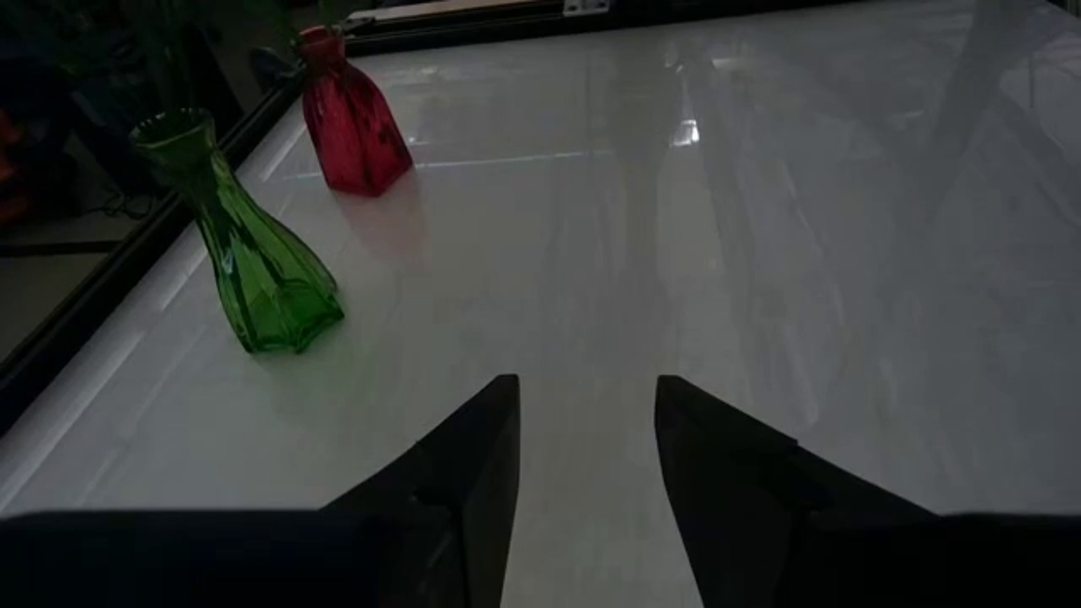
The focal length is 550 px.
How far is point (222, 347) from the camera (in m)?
0.324
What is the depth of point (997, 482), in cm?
21.3
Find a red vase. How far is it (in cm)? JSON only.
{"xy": [362, 151], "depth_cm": 39.4}
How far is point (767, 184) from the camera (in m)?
0.365
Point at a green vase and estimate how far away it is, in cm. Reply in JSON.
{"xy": [276, 281], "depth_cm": 28.4}
